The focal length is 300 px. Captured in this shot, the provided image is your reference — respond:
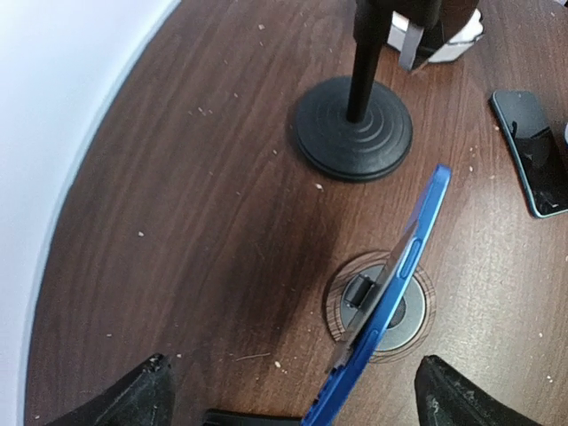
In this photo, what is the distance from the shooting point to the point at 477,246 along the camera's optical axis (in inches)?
9.33

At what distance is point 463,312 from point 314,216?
0.160 m

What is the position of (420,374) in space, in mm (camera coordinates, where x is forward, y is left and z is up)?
(91, -46, -55)

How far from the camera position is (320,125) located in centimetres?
25.9

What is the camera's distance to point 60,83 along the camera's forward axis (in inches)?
10.24

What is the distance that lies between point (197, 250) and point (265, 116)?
5.75 inches

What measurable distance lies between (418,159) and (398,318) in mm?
146

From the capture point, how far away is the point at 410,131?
254mm

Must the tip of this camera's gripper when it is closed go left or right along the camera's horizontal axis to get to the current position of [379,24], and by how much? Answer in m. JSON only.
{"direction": "right", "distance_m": 0.047}

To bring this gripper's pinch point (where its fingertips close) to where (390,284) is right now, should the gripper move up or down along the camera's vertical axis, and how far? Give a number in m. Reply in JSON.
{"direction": "up", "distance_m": 0.028}

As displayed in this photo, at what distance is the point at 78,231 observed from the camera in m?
0.282

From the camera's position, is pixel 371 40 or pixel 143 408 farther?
pixel 371 40

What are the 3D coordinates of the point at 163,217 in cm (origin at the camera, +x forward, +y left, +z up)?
(27.3, 12.5, 0.4)

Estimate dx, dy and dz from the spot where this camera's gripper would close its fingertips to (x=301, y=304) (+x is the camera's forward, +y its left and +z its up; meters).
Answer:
(0.150, -0.007, -0.016)

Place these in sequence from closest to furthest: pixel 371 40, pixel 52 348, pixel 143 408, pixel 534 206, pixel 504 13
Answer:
1. pixel 143 408
2. pixel 371 40
3. pixel 534 206
4. pixel 52 348
5. pixel 504 13

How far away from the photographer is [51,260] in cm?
27.8

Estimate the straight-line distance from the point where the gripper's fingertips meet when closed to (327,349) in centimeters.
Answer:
15.2

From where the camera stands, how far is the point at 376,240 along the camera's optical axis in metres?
0.248

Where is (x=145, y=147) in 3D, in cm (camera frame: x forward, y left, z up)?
(29.4, 15.9, 8.1)

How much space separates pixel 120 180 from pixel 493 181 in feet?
1.273

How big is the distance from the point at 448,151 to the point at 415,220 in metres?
0.182

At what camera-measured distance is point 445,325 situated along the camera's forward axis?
22.6cm

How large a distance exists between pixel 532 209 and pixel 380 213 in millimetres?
165

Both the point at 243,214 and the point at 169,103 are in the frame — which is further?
the point at 169,103

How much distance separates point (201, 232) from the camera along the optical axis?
0.265 meters

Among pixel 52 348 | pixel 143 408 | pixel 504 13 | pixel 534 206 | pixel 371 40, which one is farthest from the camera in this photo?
pixel 504 13

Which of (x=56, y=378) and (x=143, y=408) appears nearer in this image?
(x=143, y=408)
